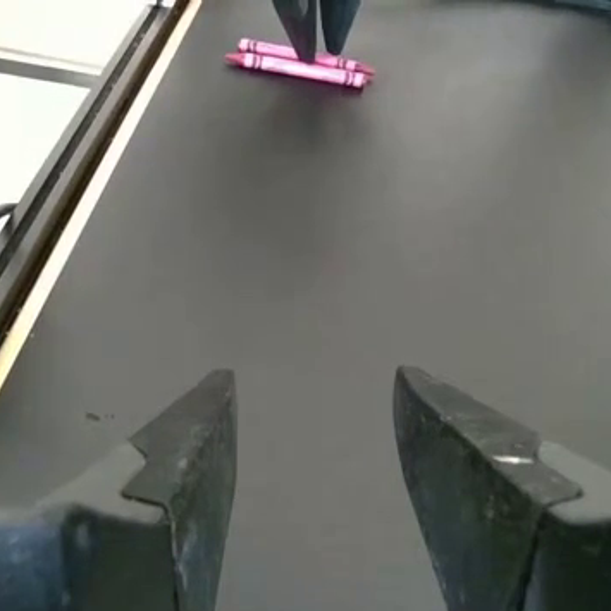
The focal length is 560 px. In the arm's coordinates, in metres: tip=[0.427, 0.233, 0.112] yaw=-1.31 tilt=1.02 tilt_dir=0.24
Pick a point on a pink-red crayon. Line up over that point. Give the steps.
Pink-red crayon: at (260, 62)
Going straight down, the gripper lands at: (286, 556)
Gap right in the image ≈ -0.013 m
Gap up in the image ≈ 0.292 m
Image right, in the arm's axes = (cos(yaw), sin(yaw)) = (cos(-1.31), sin(-1.31)) = (0.258, -0.966)
Image up, in the arm's axes = (-sin(yaw), cos(yaw)) = (0.966, 0.258)
Move = gap right × image right + gap up × image up = -0.013 × (0.258, -0.966) + 0.292 × (0.966, 0.258) = (0.279, 0.088) m
New position = tip + move = (0.427, 0.233) + (0.279, 0.088) = (0.706, 0.321) m
Length of the move = √(0.279² + 0.088²) = 0.293 m
Already lined up (within 0.02 m)? 0.293 ≥ 0.02, so no
